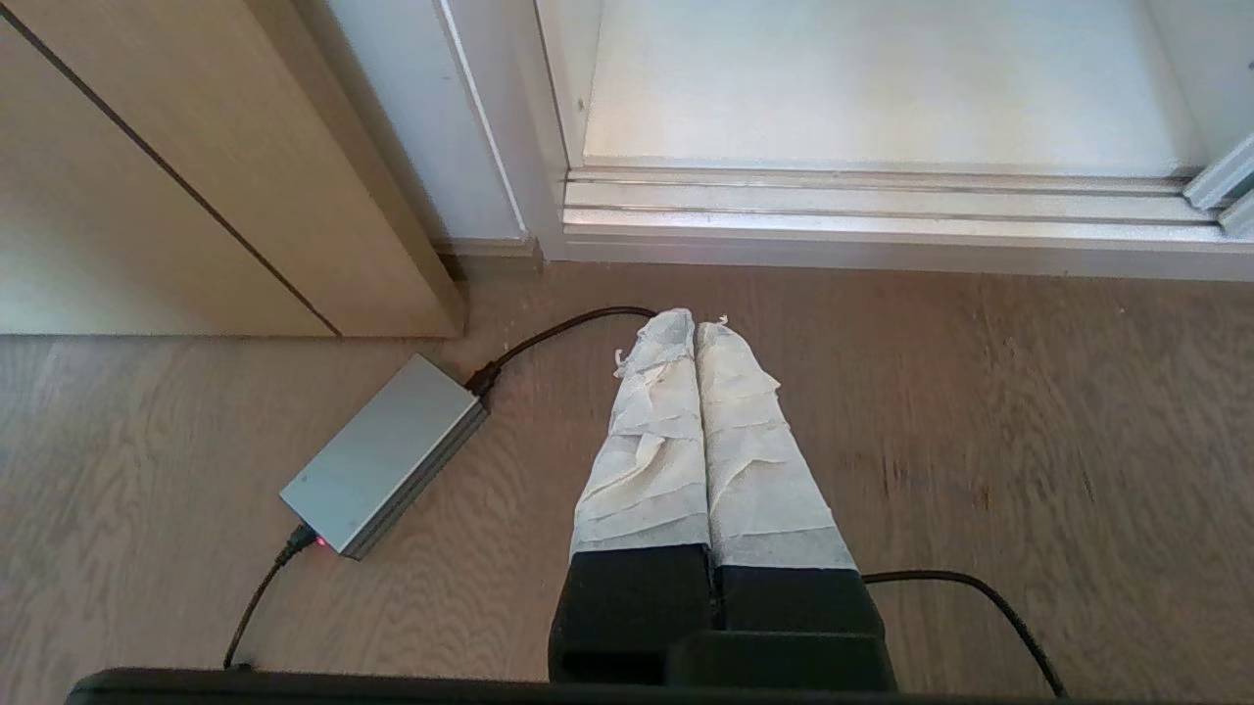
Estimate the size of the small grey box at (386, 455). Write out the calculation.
Real size: about 20.7 cm
Endpoints: (316, 530), (456, 382)
Apparent size = sqrt((456 - 316)^2 + (530 - 382)^2) = 204 px
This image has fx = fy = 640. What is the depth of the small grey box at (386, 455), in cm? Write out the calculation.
Depth = focal length * real size / apparent size = 640 * 20.7 / 204 = 64.9 cm
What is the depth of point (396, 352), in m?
0.803
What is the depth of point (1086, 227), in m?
0.760
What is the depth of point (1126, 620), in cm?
64.3
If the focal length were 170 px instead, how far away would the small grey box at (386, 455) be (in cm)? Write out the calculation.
Depth = focal length * real size / apparent size = 170 * 20.7 / 204 = 17.2 cm
